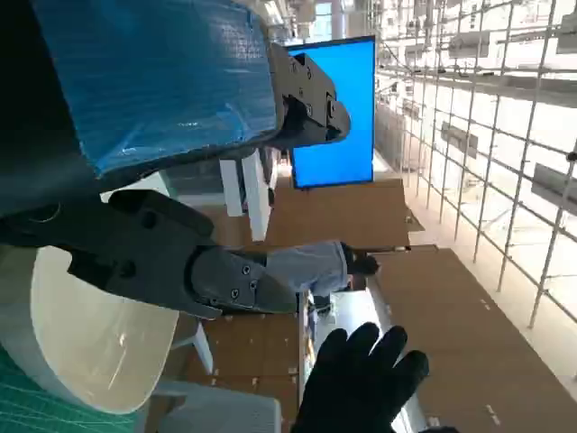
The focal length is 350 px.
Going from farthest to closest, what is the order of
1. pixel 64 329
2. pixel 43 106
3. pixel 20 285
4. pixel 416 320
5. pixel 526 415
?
pixel 416 320, pixel 526 415, pixel 64 329, pixel 20 285, pixel 43 106

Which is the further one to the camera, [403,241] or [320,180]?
[403,241]

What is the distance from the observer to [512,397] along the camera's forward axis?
7.354 ft

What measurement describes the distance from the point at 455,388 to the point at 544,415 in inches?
19.50

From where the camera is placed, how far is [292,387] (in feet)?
7.310

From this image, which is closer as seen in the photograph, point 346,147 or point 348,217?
point 346,147

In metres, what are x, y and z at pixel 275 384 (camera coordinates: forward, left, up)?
(2.251, 0.074, -1.060)

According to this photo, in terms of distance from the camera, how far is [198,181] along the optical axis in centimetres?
175.1

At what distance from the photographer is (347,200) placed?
3602 millimetres

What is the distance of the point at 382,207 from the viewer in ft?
11.643

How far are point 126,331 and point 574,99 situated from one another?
11.100 feet

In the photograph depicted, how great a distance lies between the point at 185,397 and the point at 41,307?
3.121 ft

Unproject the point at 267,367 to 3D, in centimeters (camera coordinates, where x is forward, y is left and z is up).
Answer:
(237.1, 13.3, -100.0)

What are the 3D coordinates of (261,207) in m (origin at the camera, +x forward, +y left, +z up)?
(1.469, 0.104, 0.049)

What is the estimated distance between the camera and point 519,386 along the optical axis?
2298 millimetres

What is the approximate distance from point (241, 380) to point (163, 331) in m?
2.087

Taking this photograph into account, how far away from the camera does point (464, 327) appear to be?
273.0cm

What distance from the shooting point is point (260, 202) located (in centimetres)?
144.7

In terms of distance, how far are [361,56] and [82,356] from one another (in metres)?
1.236

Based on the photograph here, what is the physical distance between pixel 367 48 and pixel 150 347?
1.183m

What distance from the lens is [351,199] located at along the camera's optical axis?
3599 millimetres

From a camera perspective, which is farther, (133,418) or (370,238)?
(370,238)

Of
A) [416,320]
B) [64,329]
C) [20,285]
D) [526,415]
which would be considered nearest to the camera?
[20,285]
